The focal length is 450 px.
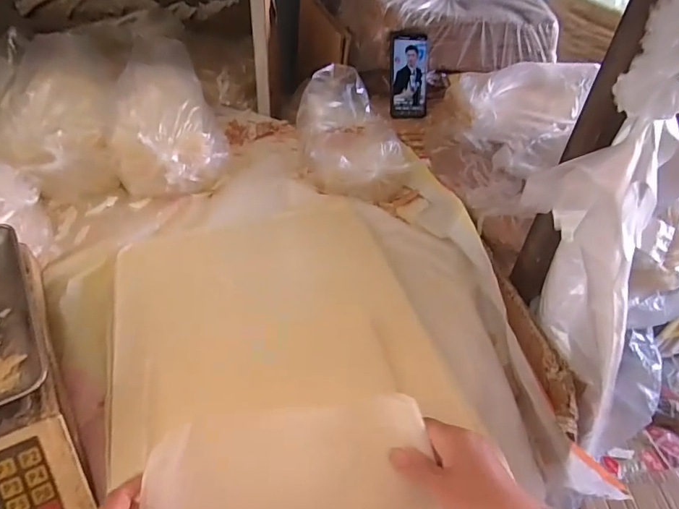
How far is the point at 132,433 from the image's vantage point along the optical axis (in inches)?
16.79

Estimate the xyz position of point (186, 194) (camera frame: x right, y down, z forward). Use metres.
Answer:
(-0.242, -0.095, 0.715)

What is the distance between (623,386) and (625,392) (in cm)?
1.3

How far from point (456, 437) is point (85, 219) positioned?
59.3 centimetres

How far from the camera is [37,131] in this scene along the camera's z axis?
2.187 ft

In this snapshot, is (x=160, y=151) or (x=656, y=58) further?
(x=160, y=151)

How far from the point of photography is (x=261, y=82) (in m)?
0.907

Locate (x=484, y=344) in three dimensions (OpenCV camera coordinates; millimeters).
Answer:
(183, 113, 554)

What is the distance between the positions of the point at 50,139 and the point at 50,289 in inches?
8.67

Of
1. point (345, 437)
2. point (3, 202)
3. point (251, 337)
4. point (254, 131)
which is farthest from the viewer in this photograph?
point (254, 131)

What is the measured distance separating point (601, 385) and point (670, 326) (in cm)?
95.0

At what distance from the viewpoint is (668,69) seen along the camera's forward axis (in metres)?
0.343

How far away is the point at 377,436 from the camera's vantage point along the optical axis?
38.8 centimetres

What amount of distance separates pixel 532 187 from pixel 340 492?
0.322m

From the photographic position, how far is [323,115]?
84.0 centimetres

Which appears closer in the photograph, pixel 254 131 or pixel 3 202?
pixel 3 202

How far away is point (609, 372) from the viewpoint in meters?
0.421

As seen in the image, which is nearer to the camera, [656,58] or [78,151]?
[656,58]

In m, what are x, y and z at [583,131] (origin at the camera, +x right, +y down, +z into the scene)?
(0.245, -0.124, 0.441)

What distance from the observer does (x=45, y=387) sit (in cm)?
40.9

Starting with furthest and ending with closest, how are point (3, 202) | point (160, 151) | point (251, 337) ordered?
point (160, 151), point (3, 202), point (251, 337)

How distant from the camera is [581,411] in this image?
1.501 ft

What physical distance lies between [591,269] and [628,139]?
11.3cm
